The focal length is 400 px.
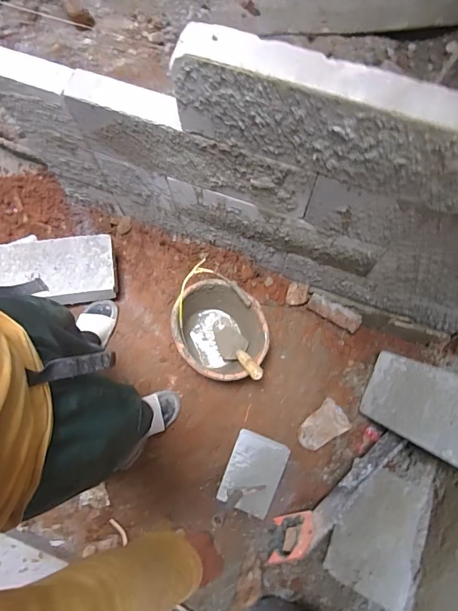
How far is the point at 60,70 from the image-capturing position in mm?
899

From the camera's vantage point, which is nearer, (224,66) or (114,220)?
(224,66)

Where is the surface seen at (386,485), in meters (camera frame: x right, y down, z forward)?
(0.430, 0.492, 1.079)

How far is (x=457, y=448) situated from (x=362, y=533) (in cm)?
34.8

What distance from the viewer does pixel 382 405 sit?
1134 mm

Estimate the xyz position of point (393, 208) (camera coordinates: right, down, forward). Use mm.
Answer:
(344, -202, 824)

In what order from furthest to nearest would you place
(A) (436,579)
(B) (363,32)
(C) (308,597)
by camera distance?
(B) (363,32), (C) (308,597), (A) (436,579)

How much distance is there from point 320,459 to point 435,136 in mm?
912

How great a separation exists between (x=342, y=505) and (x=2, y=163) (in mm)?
1678

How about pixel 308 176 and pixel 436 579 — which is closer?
pixel 308 176

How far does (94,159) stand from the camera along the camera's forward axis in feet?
3.633

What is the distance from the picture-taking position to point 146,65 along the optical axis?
1.583 meters

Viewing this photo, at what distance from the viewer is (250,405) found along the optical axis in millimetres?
1248

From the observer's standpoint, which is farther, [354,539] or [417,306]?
[417,306]

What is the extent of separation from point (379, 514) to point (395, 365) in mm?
396

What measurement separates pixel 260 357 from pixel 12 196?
1.096 meters

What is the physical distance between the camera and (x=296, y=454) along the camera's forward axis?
3.909 feet

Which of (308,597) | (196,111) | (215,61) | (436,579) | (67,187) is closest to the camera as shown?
(215,61)

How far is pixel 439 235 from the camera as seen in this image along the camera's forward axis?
85.1 cm

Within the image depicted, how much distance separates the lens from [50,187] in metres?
1.472

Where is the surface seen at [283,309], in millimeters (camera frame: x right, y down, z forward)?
(187, 14, 1347)

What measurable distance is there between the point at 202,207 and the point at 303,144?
1.430ft

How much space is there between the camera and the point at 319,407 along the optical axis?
1.210 metres
